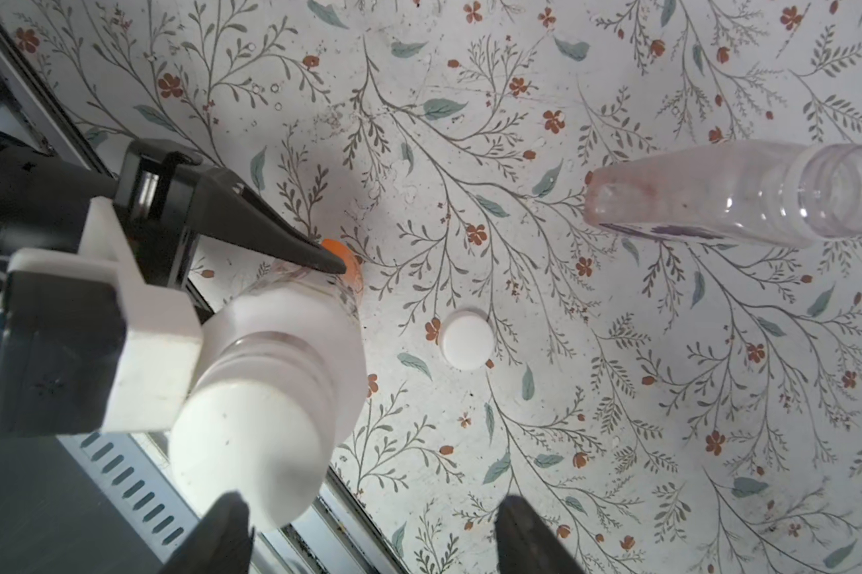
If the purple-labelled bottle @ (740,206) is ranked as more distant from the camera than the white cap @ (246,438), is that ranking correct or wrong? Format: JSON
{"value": "correct"}
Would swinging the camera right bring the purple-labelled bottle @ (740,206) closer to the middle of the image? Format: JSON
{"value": "yes"}
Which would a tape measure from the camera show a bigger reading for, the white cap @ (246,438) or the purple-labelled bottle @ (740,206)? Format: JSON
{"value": "the purple-labelled bottle"}
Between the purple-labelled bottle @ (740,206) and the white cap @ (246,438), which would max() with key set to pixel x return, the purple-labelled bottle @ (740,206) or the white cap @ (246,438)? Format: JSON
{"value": "the purple-labelled bottle"}
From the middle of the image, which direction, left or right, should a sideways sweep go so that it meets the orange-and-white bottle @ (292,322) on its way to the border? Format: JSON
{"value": "left"}
